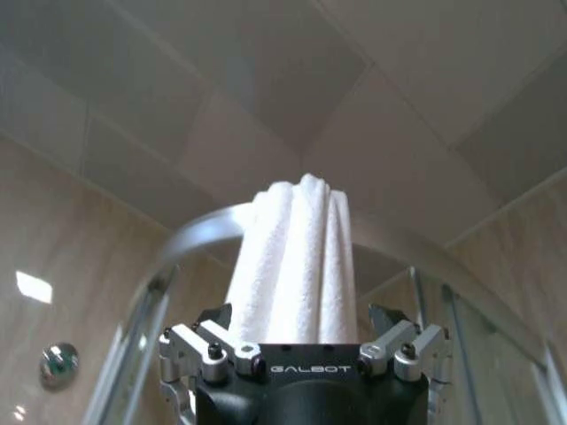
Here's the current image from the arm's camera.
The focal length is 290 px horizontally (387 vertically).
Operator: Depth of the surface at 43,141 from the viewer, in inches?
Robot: about 38.6 inches
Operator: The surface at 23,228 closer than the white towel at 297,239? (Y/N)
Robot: N
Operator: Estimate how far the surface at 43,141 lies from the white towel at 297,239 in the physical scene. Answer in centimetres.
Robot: about 103.5 centimetres
